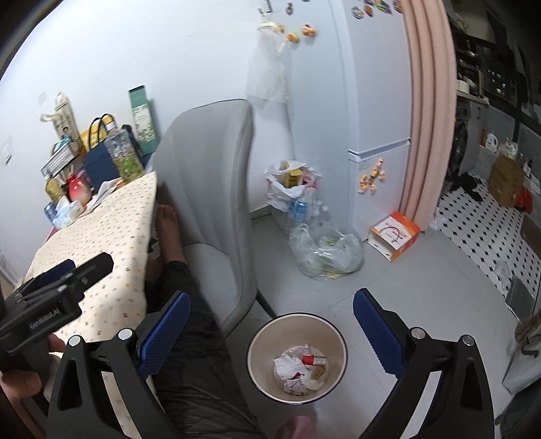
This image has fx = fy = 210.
Q: Which is closest to the camera between the white fridge near (x=375, y=101) and the chair near (x=210, y=176)?
A: Depth-wise, of the white fridge near (x=375, y=101) and the chair near (x=210, y=176), the nearer is the chair.
Q: Given the spot at (x=397, y=233) and the table near (x=112, y=223), return the one farther from the camera.
A: Of the two, the spot at (x=397, y=233) and the table near (x=112, y=223), the farther is the spot at (x=397, y=233).
Q: Need to know if the spot at (x=158, y=159) is further from the camera than the orange-and-white box near (x=396, y=236). True or false?
A: false
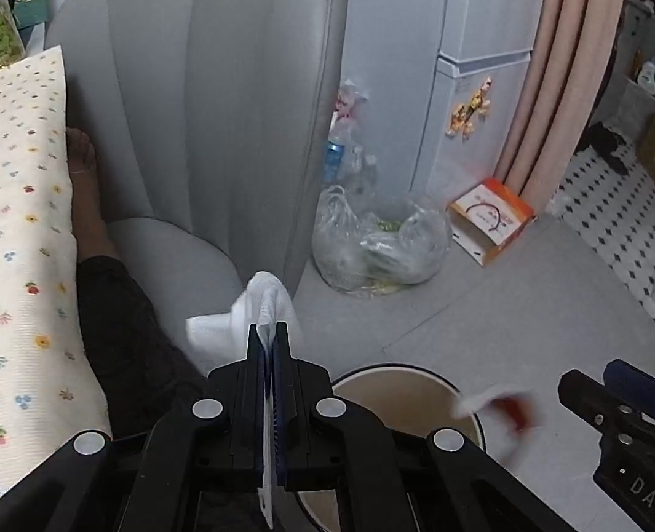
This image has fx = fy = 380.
Q: Which is closest to the camera between the round cream bin near (x=411, y=375) and the white tissue near (x=258, y=304)?
A: Depth-wise, of the round cream bin near (x=411, y=375) and the white tissue near (x=258, y=304), the nearer is the white tissue.
Q: Given the spot at (x=513, y=206) and the spot at (x=565, y=208), return the one farther from the camera.
A: Of the two, the spot at (x=513, y=206) and the spot at (x=565, y=208), the farther is the spot at (x=565, y=208).
Q: Need to know if the spot at (x=190, y=127) is further from the camera than the spot at (x=289, y=234). True or false?
A: true
